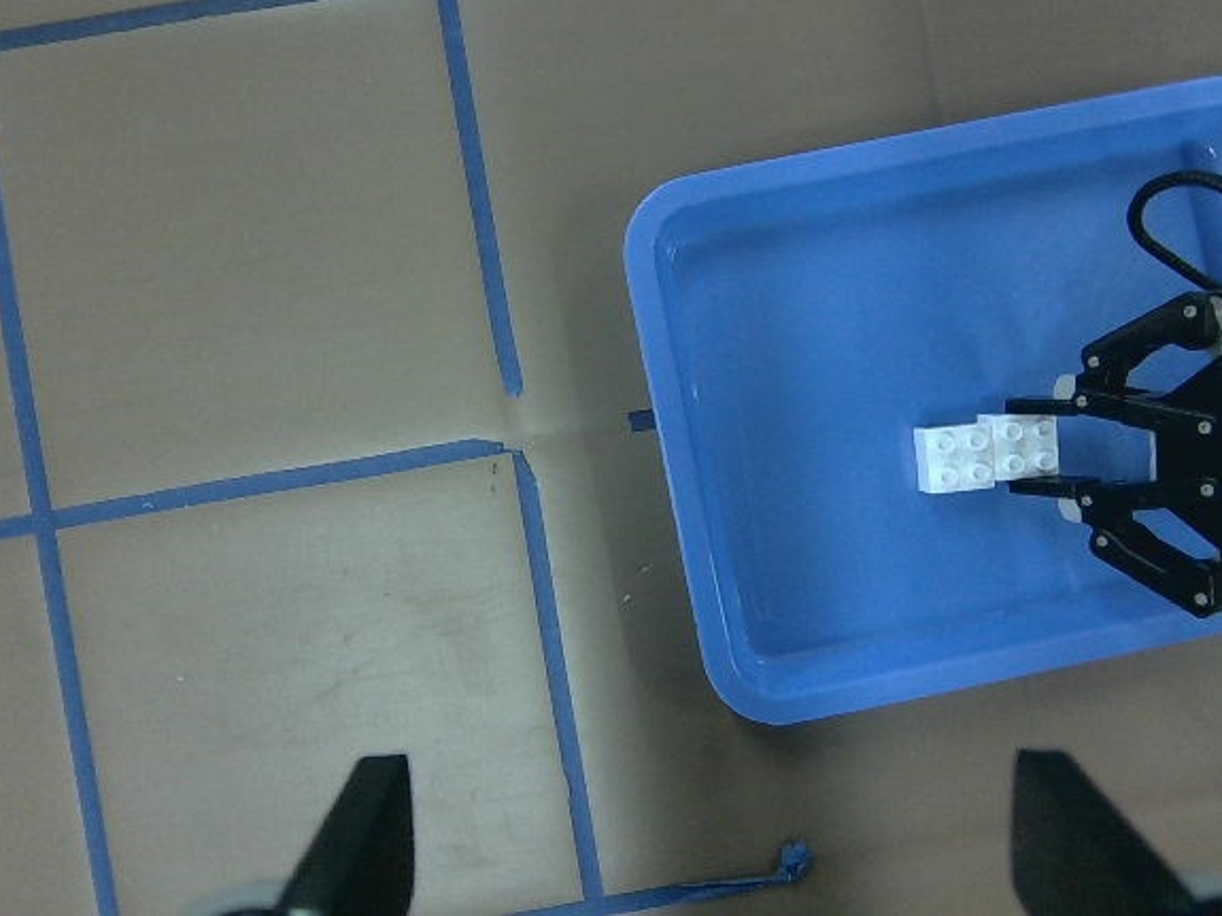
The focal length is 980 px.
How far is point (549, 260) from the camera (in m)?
0.497
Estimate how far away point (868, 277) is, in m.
0.501
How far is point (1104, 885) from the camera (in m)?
0.117
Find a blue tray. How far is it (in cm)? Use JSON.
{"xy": [844, 298], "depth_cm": 50.1}
